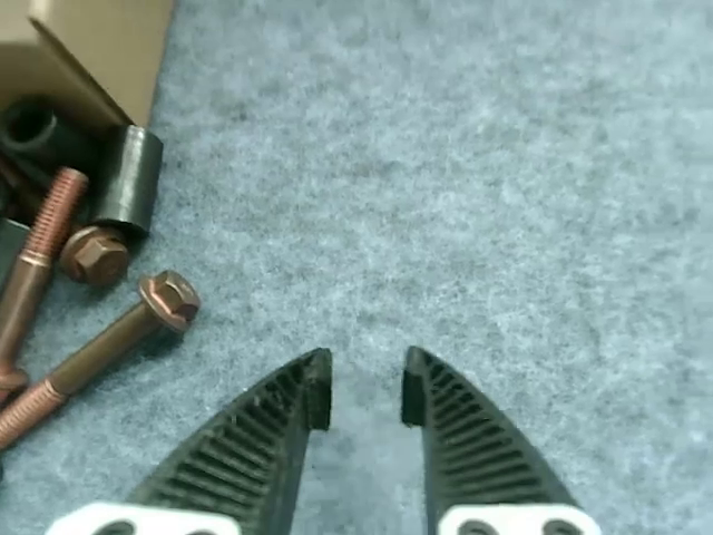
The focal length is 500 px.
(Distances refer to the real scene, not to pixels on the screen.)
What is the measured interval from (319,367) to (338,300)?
0.043m

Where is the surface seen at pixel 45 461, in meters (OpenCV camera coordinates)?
(-0.096, 0.058, 0.149)

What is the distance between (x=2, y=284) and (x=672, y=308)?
0.200 m

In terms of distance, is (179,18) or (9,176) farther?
(179,18)

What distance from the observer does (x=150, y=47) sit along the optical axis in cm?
17.5

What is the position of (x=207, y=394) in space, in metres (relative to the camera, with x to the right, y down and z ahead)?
(-0.048, 0.038, 0.151)

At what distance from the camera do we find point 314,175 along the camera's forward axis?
16.9cm

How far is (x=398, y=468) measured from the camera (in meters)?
0.141

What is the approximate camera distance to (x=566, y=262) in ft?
0.507

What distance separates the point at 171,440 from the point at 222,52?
0.136 metres

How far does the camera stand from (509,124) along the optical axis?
16.9 cm

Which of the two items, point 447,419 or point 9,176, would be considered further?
point 9,176

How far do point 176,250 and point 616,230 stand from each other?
0.460ft

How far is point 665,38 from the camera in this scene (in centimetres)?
17.4

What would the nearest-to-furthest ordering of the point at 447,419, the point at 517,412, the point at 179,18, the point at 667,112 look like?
the point at 447,419, the point at 517,412, the point at 667,112, the point at 179,18

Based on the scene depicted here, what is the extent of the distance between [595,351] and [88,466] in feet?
0.498

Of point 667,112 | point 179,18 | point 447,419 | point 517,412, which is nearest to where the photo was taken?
point 447,419

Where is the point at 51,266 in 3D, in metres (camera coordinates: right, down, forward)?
(-0.099, 0.000, 0.157)

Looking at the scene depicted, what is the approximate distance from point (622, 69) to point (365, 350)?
12.9 cm

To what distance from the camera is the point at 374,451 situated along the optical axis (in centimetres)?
14.3

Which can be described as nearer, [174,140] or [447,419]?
[447,419]

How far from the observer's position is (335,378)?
149 mm

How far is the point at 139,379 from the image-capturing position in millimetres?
154
